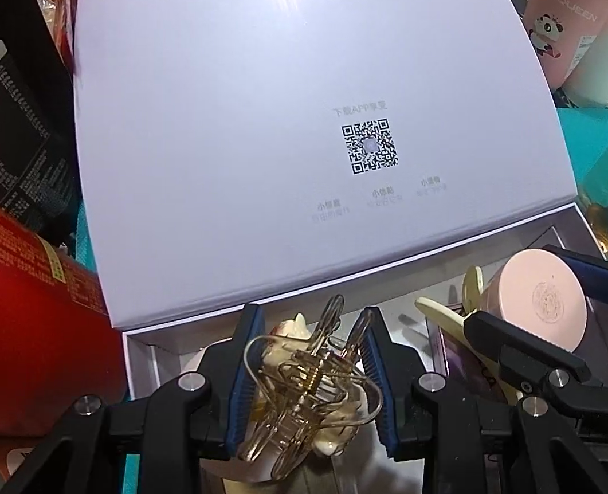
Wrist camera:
<question>If you measured straight from point (423, 69) to point (497, 257) with a ruler, what would you get?</question>
<answer>11.0 centimetres</answer>
<question>Is it the case that point (423, 69) is closer to the camera than point (575, 28)? (yes/no)</question>
<answer>yes</answer>
<question>I'd like the distance from the camera to point (286, 426).</question>
<answer>9.4 centimetres</answer>
<question>Looking at this photo, what's the depth of point (57, 349)?</question>
<answer>10.8 centimetres</answer>
<question>How far apart are point (57, 349) and point (575, 28) in real space, point to point?</question>
<answer>39.7 centimetres</answer>
<question>Depth of point (35, 344) from the viewer?</question>
<answer>9.8 centimetres</answer>
<question>depth check: point (219, 411) beyond point (497, 257)? (yes/no)</question>
<answer>no</answer>
<question>Could you tell me how far apart point (219, 411) and point (286, 426) really are?</question>
<answer>2.9 centimetres</answer>
